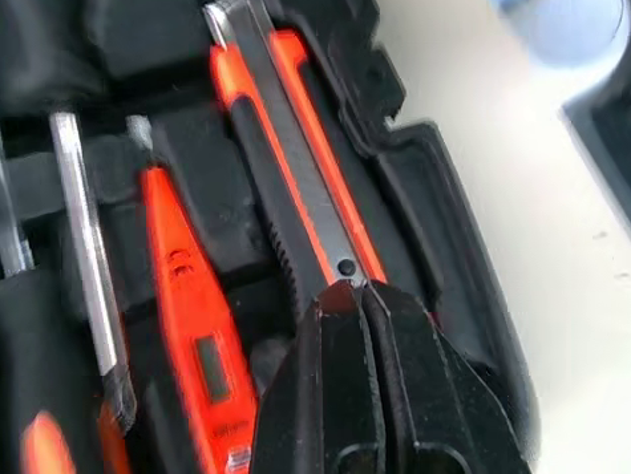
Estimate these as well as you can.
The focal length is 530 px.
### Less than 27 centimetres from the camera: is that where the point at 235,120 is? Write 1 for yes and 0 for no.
1

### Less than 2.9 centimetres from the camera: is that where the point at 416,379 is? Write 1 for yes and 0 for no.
0

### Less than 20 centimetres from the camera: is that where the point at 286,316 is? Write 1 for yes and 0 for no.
1

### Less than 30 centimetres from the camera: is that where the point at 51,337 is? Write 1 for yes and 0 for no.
1

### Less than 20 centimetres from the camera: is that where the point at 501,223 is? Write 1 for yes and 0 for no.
1

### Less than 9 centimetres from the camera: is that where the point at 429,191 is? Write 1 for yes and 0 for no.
0

